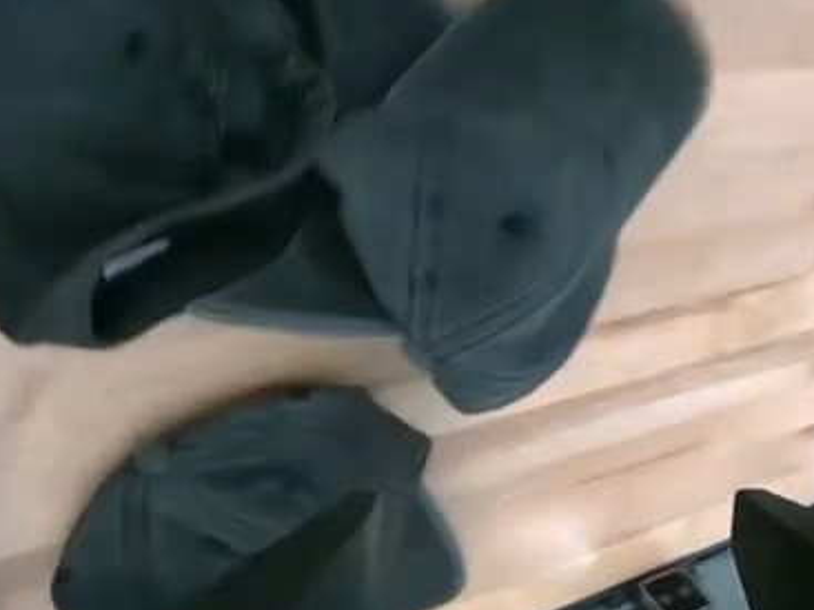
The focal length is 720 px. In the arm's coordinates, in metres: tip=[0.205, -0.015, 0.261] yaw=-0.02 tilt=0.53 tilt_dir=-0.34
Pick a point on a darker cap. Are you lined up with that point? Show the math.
Darker cap: pixel (103, 158)
Going straight down, the gripper lands at: (240, 198)
Gap right in the picture ~ -0.042 m
Gap up in the picture ~ 0.016 m
Picture right, in the arm's axes = (cos(yaw), sin(yaw)) = (cos(-0.02), sin(-0.02)) = (1.000, -0.020)
Picture up, in the arm's axes = (-sin(yaw), cos(yaw)) = (0.020, 1.000)
Move = gap right * picture right + gap up * picture up = -0.042 * (1.000, -0.020) + 0.016 * (0.020, 1.000) = (-0.042, 0.017) m
Target = tip + move = (0.205, -0.015) + (-0.042, 0.017) = (0.163, 0.002) m
Distance to move = sqrt((-0.042)**2 + 0.017**2) = 0.045 m
Lined up (within 0.02 m)? 0.045 >= 0.02, so no
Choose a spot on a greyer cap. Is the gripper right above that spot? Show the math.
Greyer cap: pixel (500, 180)
Going straight down, the gripper lands at: (240, 198)
Gap right in the picture ~ 0.092 m
Gap up in the picture ~ 0.004 m
Picture right, in the arm's axes = (cos(yaw), sin(yaw)) = (cos(-0.02), sin(-0.02)) = (1.000, -0.020)
Picture up, in the arm's axes = (-sin(yaw), cos(yaw)) = (0.020, 1.000)
Move = gap right * picture right + gap up * picture up = 0.092 * (1.000, -0.020) + 0.004 * (0.020, 1.000) = (0.092, 0.002) m
Target = tip + move = (0.205, -0.015) + (0.092, 0.002) = (0.297, -0.013) m
Distance to move = sqrt(0.092**2 + 0.002**2) = 0.092 m
Lined up (within 0.02 m)? 0.092 >= 0.02, so no
